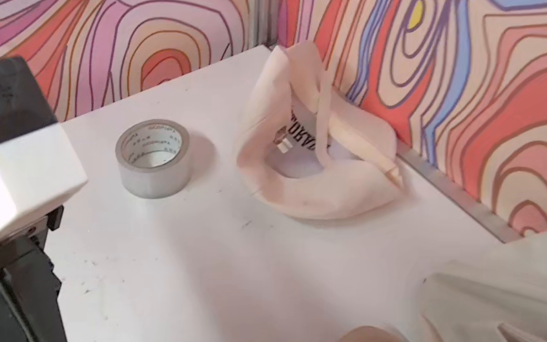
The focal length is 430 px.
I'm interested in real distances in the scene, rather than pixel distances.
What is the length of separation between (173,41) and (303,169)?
0.328m

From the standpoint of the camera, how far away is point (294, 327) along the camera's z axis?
44.2 centimetres

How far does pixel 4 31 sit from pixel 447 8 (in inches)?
21.93

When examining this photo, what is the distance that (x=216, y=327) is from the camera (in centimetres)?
43.2

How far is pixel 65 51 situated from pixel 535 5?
55.8 centimetres

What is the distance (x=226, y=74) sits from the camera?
2.383 ft

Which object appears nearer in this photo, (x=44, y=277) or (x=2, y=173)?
(x=2, y=173)

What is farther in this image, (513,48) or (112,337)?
(513,48)

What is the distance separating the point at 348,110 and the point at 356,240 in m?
0.201

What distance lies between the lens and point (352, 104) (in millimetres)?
680

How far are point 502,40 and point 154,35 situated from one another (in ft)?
1.483

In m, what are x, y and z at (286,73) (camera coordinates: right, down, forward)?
(0.007, -0.102, 0.524)

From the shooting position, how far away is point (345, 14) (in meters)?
0.672

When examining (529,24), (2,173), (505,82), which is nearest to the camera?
(2,173)

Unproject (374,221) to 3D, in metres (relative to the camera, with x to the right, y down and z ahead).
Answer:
(0.101, 0.053, 0.539)

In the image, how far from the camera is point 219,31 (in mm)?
770

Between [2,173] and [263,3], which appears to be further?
[263,3]

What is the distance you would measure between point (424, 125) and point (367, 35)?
133 millimetres

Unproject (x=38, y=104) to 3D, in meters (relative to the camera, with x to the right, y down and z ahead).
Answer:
(-0.068, -0.019, 0.115)

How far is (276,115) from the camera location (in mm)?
531

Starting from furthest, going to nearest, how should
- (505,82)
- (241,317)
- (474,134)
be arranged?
(474,134), (505,82), (241,317)

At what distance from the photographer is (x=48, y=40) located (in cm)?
60.5

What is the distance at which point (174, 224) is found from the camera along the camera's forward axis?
0.513 metres
